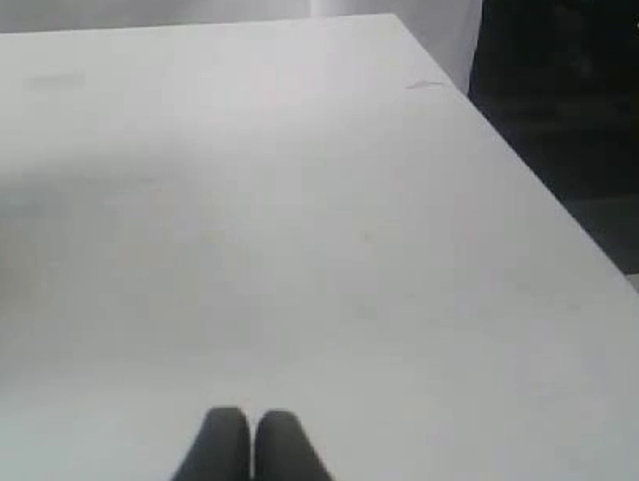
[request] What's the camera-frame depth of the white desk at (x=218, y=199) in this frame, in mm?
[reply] Roughly 471 mm.
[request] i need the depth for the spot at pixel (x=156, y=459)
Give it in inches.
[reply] Maybe 12.3 in.
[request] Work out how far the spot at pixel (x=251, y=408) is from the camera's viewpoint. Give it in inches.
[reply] Roughly 13.3 in from the viewpoint.
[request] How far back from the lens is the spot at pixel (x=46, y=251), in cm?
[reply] Somewhere near 42.1 cm.
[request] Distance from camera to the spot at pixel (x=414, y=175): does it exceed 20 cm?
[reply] Yes.
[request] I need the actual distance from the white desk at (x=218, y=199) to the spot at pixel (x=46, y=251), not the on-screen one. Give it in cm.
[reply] roughly 10.7 cm
